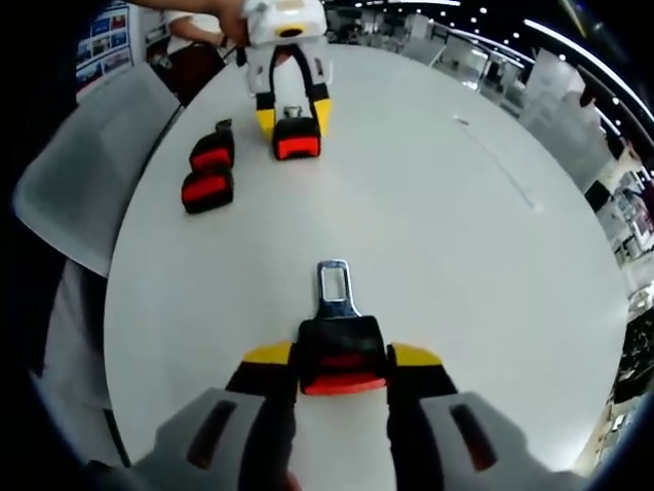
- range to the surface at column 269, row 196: 201 millimetres
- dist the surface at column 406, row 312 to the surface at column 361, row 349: 56 millimetres
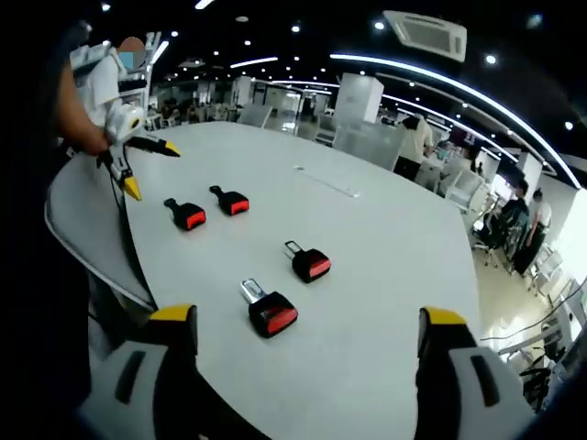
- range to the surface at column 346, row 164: 933 millimetres
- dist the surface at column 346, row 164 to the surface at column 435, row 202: 497 millimetres
